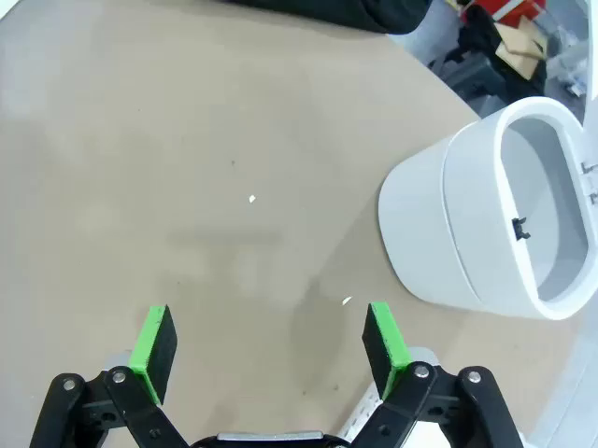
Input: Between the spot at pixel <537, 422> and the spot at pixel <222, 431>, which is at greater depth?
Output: The spot at pixel <537, 422>.
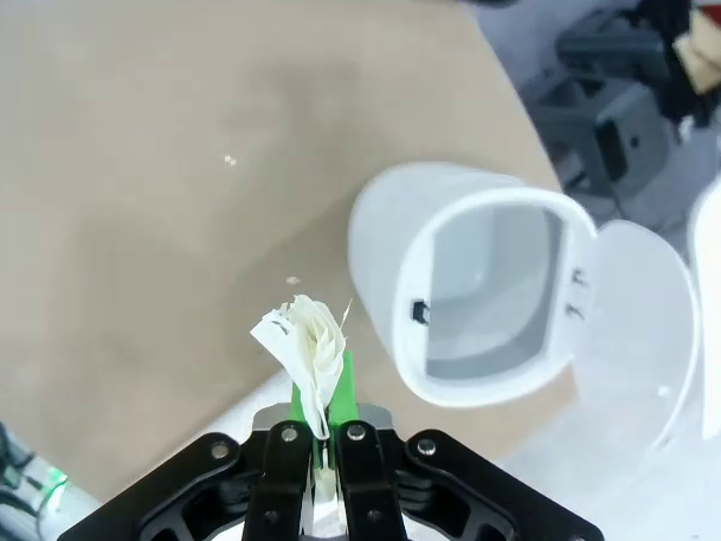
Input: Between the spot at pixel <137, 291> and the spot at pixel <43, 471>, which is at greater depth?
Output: The spot at pixel <43, 471>.
